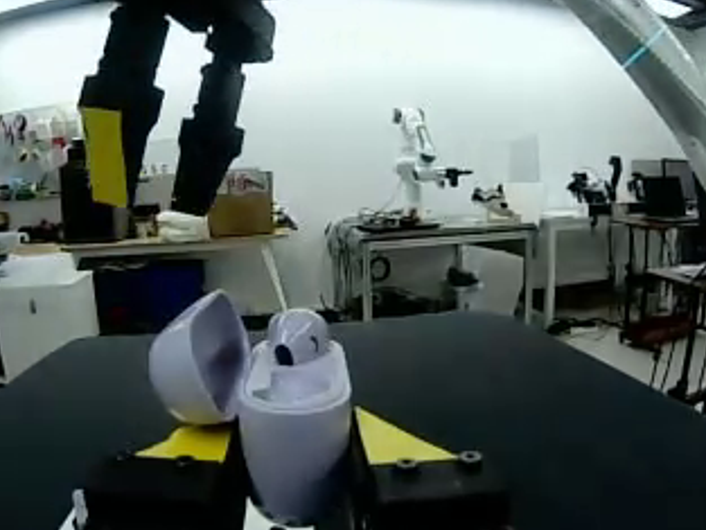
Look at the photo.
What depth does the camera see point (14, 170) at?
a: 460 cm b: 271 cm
b: 271 cm
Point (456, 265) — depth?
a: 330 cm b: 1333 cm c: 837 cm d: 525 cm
a: 330 cm
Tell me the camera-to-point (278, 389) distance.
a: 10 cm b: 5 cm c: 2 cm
a: 10 cm
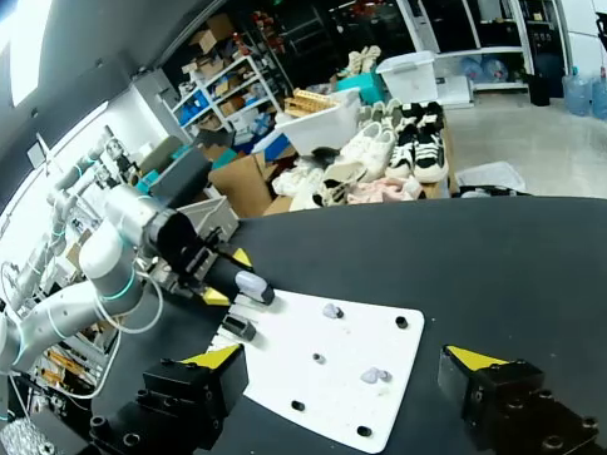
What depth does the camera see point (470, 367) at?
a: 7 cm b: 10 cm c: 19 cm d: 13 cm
a: 7 cm
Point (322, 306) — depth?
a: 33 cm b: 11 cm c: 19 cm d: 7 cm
a: 33 cm
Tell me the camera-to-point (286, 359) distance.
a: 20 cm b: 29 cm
b: 29 cm
